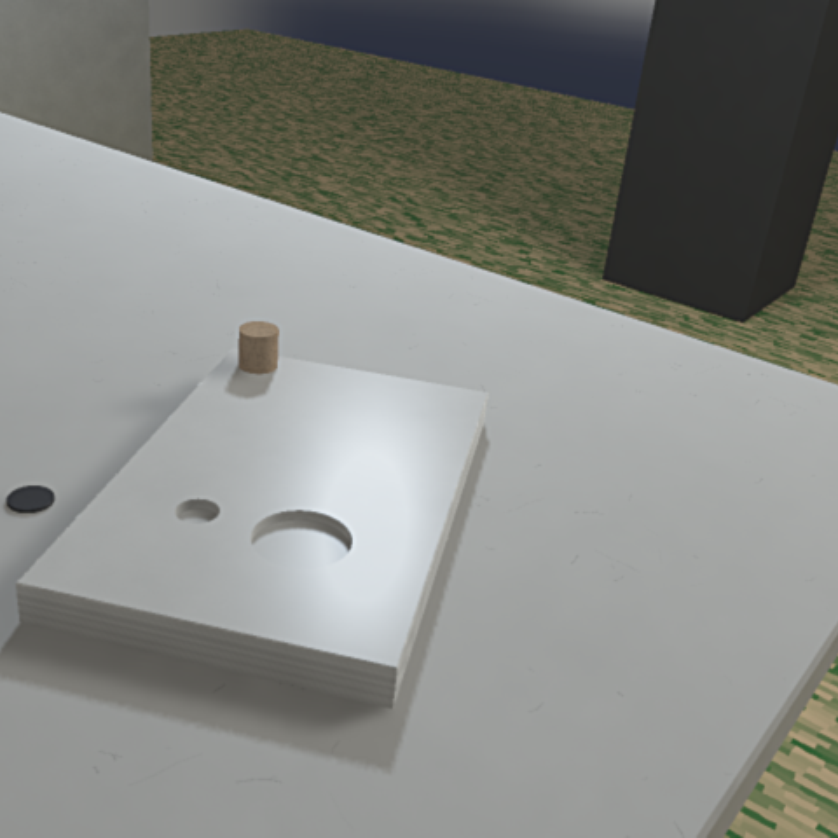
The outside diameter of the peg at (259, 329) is 2.0cm.
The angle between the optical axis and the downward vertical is 62°.
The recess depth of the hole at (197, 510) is 0.5cm.
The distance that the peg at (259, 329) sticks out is 2.0cm.
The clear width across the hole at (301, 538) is 3.9cm.
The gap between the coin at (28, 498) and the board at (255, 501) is 2.7cm.
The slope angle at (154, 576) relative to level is 0°.
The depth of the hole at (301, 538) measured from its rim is 0.5cm.
